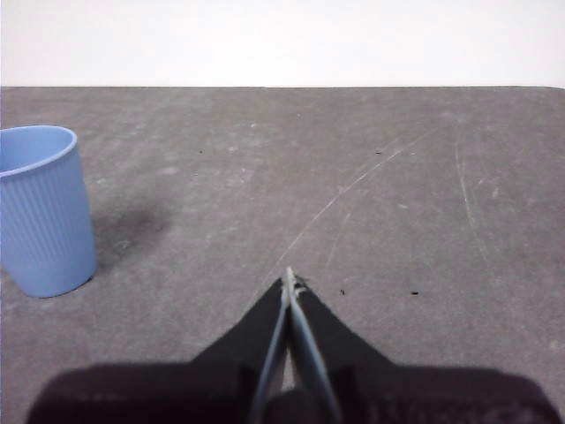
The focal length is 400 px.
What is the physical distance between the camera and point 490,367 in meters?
0.237

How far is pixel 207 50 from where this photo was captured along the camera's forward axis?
68.9cm

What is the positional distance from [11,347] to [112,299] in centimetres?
6.5

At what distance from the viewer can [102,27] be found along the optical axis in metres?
0.678

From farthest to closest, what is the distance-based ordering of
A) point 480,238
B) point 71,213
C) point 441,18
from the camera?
1. point 441,18
2. point 480,238
3. point 71,213

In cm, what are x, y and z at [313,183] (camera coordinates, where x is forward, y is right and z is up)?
(42.5, 2.6, 2.9)

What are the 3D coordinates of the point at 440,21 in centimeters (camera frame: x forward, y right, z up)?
(64.1, 24.1, 30.3)

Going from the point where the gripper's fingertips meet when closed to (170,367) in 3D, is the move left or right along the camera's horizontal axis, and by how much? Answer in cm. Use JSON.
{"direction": "left", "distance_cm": 1.7}

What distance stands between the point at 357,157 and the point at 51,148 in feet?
1.030

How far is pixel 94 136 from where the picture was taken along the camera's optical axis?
0.538m

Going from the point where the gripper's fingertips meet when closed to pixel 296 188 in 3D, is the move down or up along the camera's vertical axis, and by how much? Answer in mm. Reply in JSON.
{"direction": "up", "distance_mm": 49}

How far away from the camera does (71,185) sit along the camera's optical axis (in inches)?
9.57

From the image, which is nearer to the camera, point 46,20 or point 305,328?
point 305,328

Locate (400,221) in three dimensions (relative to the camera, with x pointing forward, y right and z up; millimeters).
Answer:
(363, 101, -10)

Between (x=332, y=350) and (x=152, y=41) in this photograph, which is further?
(x=152, y=41)

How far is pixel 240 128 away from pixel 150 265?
0.949 ft

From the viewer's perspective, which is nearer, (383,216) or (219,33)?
(383,216)

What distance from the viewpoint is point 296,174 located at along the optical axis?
44.3cm

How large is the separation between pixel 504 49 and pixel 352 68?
0.810 feet

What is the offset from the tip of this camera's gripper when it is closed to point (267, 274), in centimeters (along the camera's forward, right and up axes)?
(17.6, -1.7, -2.4)

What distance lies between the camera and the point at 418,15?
0.638m

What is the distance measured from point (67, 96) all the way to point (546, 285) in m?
0.735

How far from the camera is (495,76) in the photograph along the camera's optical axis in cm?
68.1

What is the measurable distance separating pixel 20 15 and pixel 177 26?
26.9 cm

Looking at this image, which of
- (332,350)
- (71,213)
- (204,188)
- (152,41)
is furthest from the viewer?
(152,41)

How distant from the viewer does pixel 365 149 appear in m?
0.491

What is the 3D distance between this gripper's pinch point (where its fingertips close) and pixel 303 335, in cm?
3.9
